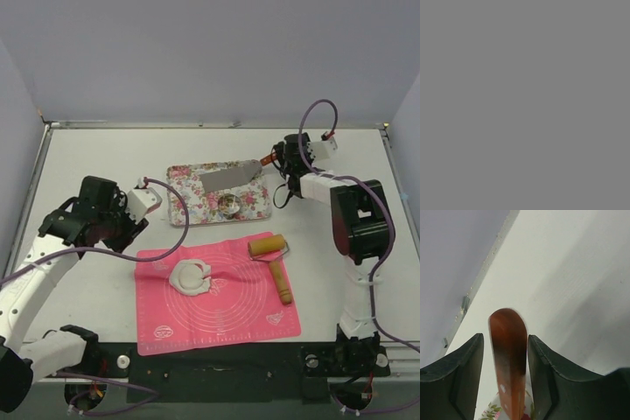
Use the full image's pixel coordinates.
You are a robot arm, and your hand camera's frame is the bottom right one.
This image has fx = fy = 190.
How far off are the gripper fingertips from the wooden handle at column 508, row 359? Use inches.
0.8 in.
